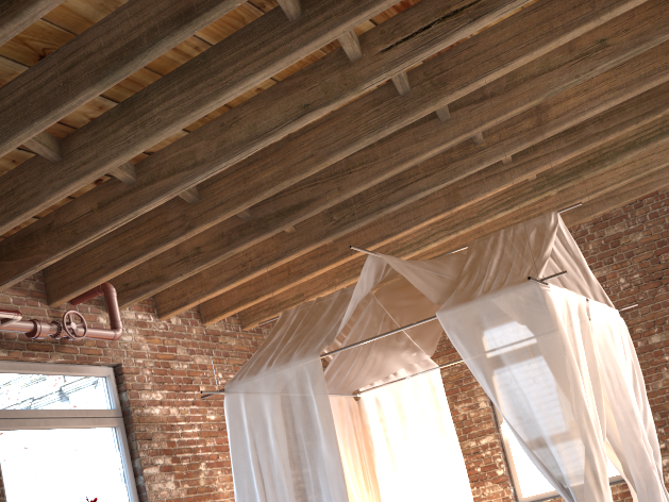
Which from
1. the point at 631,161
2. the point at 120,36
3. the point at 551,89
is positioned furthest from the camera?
the point at 631,161

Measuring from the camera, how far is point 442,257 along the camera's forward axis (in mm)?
6186

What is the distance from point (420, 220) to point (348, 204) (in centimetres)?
67

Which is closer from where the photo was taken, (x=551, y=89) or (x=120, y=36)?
(x=120, y=36)

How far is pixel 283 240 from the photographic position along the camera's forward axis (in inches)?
289

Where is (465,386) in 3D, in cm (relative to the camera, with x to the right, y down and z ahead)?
(127, 131, 895)

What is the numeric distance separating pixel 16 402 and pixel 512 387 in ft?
11.1

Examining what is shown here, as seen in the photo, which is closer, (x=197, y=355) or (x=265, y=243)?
(x=265, y=243)

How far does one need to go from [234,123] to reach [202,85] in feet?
2.06

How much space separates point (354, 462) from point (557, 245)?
2.40 m

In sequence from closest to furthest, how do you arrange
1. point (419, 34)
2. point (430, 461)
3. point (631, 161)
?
point (419, 34)
point (430, 461)
point (631, 161)

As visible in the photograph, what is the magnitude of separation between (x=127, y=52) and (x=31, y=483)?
10.7 feet

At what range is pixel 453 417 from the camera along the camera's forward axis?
8963mm

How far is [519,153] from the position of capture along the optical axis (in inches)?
279

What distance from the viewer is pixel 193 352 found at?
8105 mm

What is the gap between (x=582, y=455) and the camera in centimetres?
487

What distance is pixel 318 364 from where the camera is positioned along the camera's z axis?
5.70m

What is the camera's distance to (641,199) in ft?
27.5

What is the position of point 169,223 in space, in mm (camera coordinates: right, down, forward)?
(-1095, -170, 6401)

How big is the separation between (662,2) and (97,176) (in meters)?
3.33

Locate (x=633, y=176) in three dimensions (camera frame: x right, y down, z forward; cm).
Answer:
(248, -62, 780)

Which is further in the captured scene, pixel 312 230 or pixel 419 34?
pixel 312 230

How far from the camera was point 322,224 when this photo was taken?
719 centimetres
